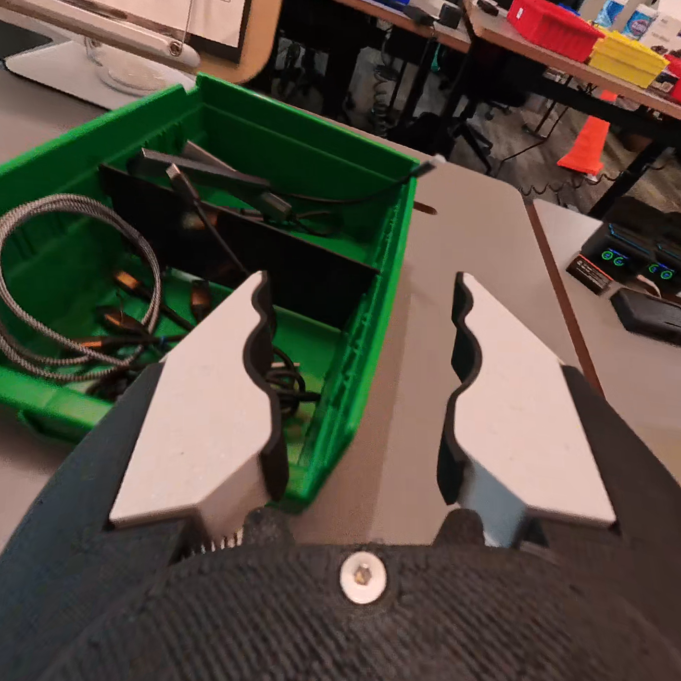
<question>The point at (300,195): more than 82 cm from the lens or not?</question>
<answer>No.</answer>
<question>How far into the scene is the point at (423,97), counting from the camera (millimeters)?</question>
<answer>Approx. 2873 mm.</answer>
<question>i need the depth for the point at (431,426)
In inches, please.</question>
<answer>Approx. 11.8 in.</answer>
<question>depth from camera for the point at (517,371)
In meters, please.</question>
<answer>Approx. 0.086 m.</answer>
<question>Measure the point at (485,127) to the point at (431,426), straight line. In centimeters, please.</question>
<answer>Approx. 325.0 cm.</answer>
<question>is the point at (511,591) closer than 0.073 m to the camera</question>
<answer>Yes.</answer>
